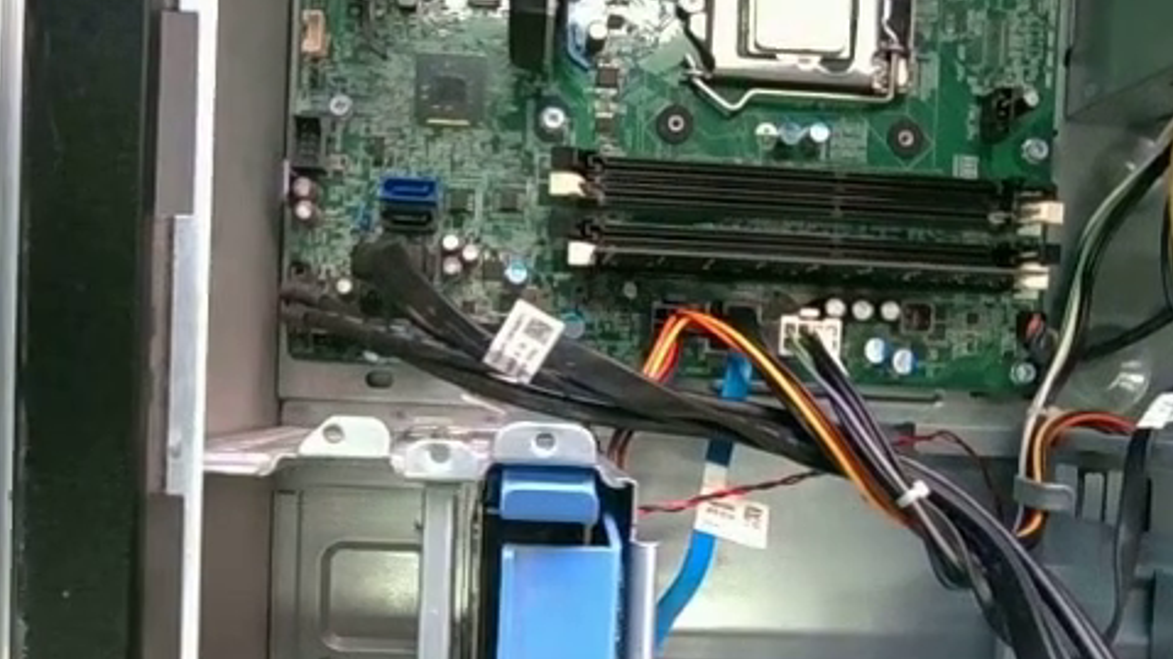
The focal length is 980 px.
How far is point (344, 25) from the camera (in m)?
0.299
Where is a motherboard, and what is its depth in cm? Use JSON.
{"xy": [635, 69], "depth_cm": 30.5}
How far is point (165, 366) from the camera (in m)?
0.153
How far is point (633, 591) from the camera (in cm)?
18.0
